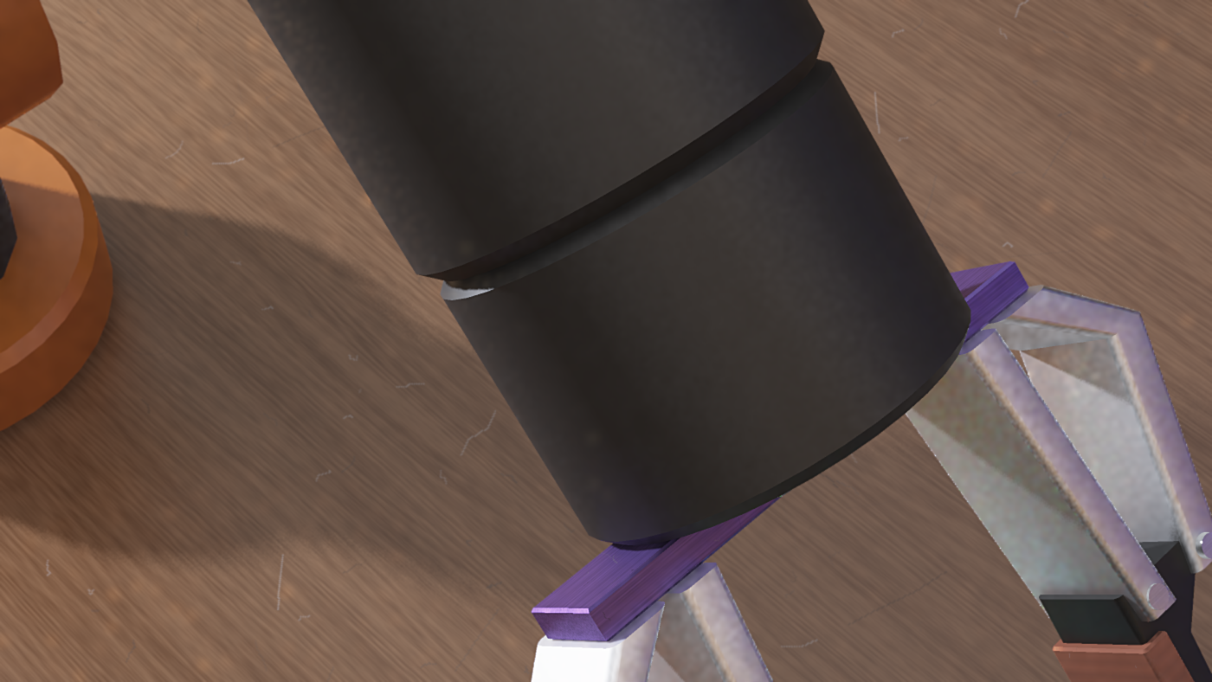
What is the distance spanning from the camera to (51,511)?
0.766 meters

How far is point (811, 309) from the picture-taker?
13.26 inches

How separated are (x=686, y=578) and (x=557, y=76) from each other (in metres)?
0.080

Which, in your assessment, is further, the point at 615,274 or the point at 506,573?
the point at 506,573

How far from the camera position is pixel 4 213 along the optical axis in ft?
2.550

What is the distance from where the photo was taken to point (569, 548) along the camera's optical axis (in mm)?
753

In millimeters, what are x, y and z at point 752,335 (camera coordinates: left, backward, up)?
(-21, -335, 1)

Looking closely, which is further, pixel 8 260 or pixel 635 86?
pixel 8 260

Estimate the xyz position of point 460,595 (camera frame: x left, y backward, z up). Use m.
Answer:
(0.046, -0.743, -0.081)

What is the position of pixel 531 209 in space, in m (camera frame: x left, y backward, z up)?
(0.011, -0.331, 0.019)

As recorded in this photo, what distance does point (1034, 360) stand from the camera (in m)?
0.412

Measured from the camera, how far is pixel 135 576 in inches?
29.54

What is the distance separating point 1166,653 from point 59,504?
1.523ft

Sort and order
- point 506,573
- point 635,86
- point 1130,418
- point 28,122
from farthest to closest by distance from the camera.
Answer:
point 28,122 > point 506,573 > point 1130,418 > point 635,86

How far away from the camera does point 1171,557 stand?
0.398 metres

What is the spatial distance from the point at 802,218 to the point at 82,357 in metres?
0.503

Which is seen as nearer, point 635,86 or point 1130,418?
point 635,86

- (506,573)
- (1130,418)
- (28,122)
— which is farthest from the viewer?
(28,122)

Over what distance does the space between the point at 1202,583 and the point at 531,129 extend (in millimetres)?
471

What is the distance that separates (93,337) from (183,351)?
3.1 cm

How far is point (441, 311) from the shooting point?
813 millimetres

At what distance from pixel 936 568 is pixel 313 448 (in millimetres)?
209

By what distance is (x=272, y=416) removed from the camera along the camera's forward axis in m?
0.787
